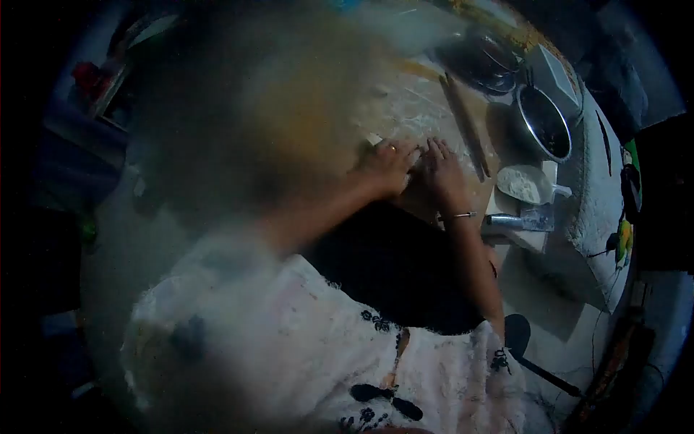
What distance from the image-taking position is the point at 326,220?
0.319m

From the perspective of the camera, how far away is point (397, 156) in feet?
1.267

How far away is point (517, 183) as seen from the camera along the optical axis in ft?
1.481

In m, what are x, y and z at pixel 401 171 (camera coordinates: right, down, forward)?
(0.064, -0.092, 0.380)

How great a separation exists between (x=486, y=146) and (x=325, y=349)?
52.3 centimetres

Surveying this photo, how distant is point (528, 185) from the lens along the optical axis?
0.454 m

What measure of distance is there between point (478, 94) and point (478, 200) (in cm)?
32.2

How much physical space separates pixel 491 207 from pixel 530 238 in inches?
6.66

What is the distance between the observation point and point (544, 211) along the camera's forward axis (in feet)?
1.587

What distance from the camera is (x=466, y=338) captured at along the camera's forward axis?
0.698 ft

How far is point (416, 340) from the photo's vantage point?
185 millimetres

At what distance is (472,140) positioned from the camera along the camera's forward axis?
0.449 m

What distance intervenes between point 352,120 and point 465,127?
268 millimetres

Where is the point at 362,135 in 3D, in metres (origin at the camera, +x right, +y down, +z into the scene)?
(-0.004, -0.173, 0.412)

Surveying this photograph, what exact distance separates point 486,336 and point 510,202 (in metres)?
0.389

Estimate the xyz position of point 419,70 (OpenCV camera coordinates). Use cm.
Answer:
(13.9, -39.1, 45.6)

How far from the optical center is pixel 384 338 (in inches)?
7.03
